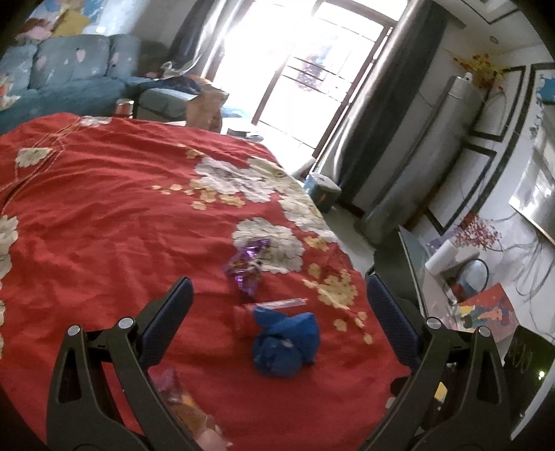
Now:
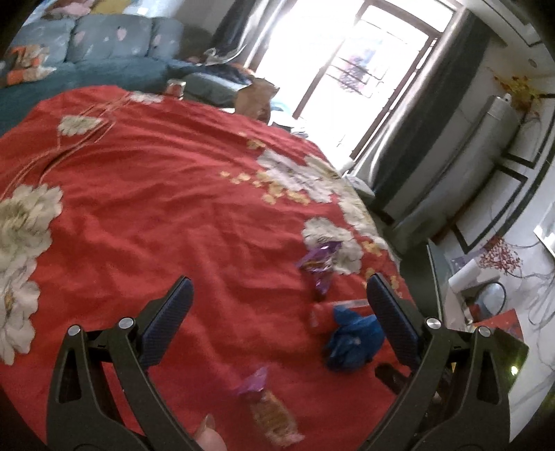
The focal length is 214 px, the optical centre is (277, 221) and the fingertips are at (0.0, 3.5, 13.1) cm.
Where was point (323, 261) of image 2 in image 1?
[248, 261]
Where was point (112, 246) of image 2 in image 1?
[55, 264]
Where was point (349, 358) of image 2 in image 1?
[278, 362]
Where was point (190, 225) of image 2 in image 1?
[118, 239]
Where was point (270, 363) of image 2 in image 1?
[190, 367]
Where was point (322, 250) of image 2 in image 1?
[249, 251]
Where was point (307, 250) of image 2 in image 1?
[235, 252]
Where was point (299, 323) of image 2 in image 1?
[222, 327]
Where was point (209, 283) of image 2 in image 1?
[131, 291]
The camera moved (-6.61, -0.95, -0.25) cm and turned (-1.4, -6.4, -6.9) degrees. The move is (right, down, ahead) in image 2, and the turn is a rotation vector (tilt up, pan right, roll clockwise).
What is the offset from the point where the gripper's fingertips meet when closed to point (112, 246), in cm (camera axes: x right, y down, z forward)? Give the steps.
In image 1: (55, 264)
Lens distortion: too large to triangulate
Depth ≈ 15.4 cm
Right of the camera ≈ -15.2 cm
Down from the camera ≈ 2.4 cm
Offset = (right, down, depth) - fingertips = (-15.2, 2.4, 15.4) - (0.0, 3.5, 13.1) = (-15.2, -1.1, 2.3) cm
Would closing now pinch that exact spot? no
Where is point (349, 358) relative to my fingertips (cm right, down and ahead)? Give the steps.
In image 1: (278, 362)
Lens distortion: too large to triangulate
Depth ≈ 16.8 cm
Right of the camera ≈ 7.0 cm
Down from the camera ≈ 13.4 cm
Offset = (right, down, depth) - fingertips = (7.0, 13.4, 16.8) - (0.0, 3.5, 13.1) = (7.0, 9.9, 3.7) cm
Would closing now pinch that exact spot? no
